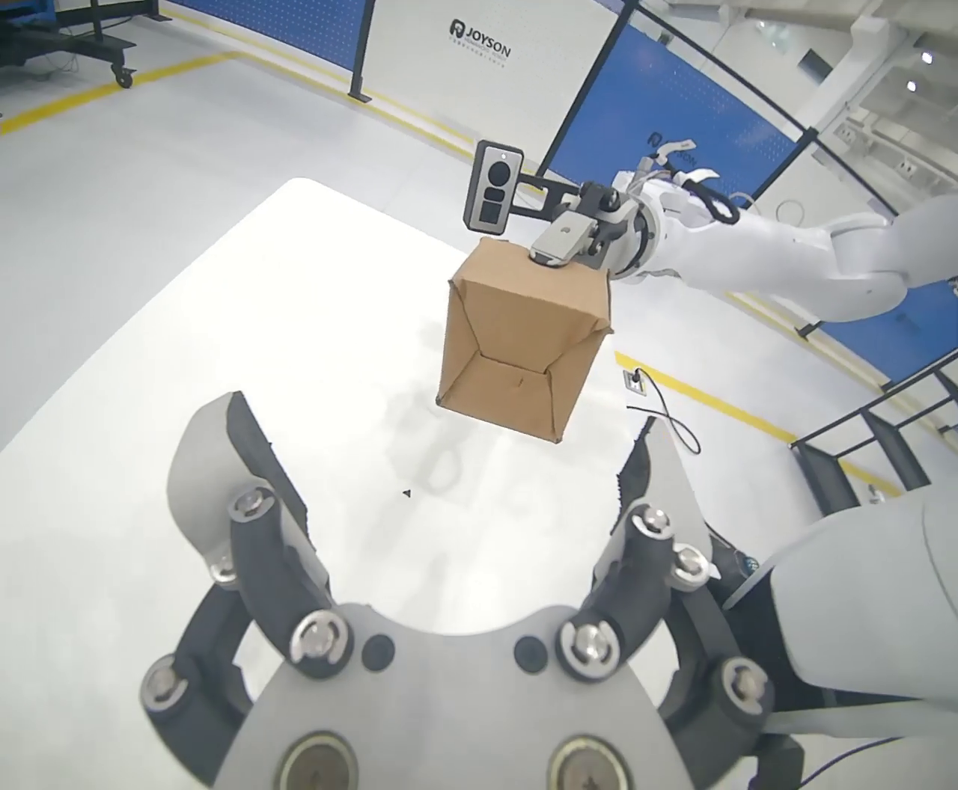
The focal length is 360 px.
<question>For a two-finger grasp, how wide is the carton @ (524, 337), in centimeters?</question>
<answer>7.5 cm.</answer>
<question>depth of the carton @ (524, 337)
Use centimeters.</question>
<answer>17.8 cm.</answer>
